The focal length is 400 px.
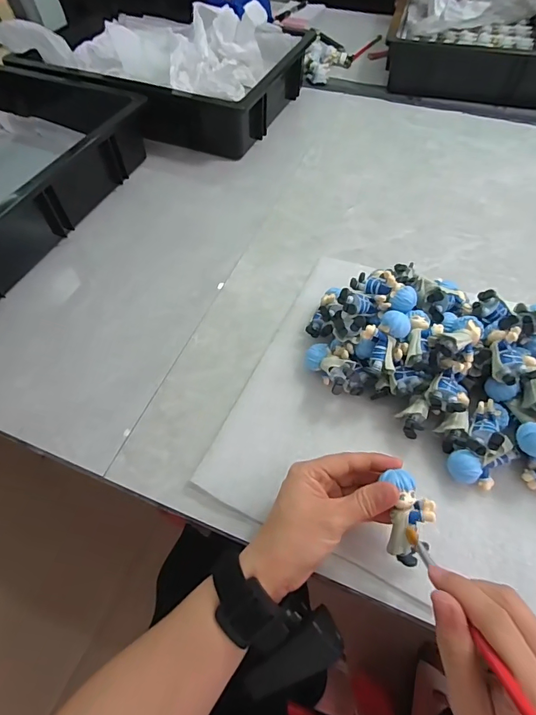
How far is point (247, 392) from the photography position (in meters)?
0.41

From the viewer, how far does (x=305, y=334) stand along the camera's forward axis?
437 mm

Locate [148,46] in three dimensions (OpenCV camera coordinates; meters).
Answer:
(-0.207, -0.537, 0.668)

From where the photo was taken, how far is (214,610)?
0.914 ft

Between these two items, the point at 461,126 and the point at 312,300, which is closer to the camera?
the point at 312,300

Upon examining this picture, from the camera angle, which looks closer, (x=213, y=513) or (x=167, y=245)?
(x=213, y=513)

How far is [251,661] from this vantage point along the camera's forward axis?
0.964 ft

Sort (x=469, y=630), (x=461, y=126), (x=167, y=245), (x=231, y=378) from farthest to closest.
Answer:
1. (x=461, y=126)
2. (x=167, y=245)
3. (x=231, y=378)
4. (x=469, y=630)

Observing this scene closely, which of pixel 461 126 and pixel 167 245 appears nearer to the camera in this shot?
pixel 167 245

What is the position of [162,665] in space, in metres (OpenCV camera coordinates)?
(-0.067, 0.195, 0.269)

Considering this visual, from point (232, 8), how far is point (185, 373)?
638mm

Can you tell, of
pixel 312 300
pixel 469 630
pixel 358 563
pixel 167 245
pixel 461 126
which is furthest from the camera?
pixel 461 126

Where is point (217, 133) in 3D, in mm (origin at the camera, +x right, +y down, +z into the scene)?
(-79, -349, 608)

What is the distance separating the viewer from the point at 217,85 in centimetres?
59.3

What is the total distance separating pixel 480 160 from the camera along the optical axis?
611 millimetres

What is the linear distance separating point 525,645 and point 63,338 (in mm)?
452

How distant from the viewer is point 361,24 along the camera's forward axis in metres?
0.89

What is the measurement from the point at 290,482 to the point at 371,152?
546 millimetres

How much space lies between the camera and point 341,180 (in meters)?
0.59

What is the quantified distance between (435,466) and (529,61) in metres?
0.71

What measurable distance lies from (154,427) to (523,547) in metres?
0.33

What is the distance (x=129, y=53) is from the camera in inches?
25.77

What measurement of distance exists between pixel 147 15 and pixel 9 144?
1.280ft
